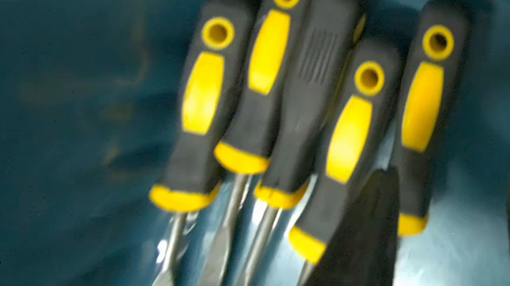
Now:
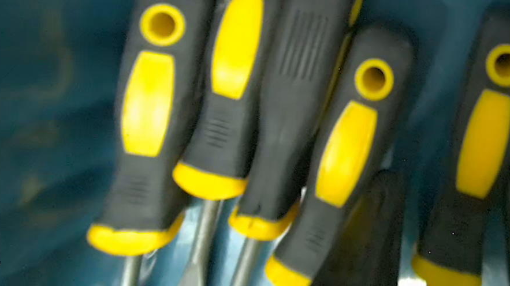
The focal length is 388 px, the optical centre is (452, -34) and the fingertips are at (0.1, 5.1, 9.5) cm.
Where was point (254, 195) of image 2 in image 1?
[274, 172]
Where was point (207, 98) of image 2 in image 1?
[244, 92]
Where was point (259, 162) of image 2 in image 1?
[279, 146]
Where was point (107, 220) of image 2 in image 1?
[165, 183]
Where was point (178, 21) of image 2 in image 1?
[229, 31]
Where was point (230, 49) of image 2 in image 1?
[263, 55]
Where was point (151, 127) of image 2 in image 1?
[203, 111]
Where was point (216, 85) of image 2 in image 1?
[252, 82]
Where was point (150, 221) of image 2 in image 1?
[196, 186]
